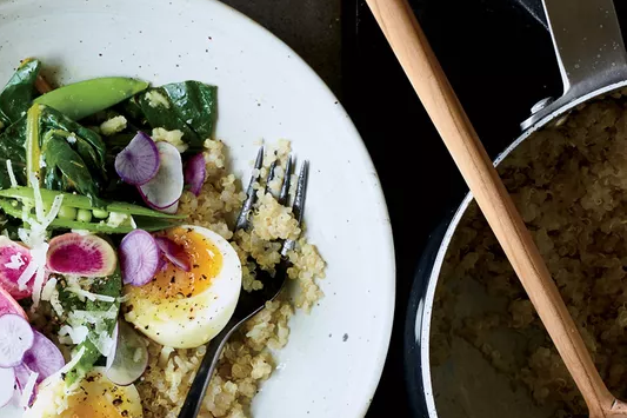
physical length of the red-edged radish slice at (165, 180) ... 2.5 cm.
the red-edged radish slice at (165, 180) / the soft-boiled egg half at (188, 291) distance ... 4.3 cm.
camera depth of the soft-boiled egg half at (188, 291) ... 50.5 cm.
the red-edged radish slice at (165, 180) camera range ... 51.0 cm.
